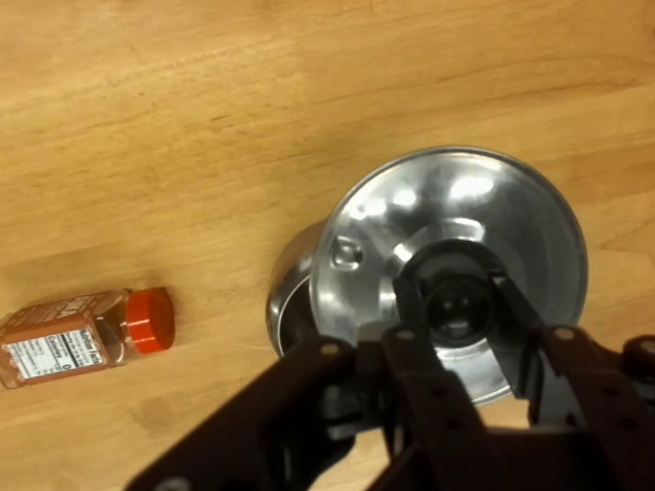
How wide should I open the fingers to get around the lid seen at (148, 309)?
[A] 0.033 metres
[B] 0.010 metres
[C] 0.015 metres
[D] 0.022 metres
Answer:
A
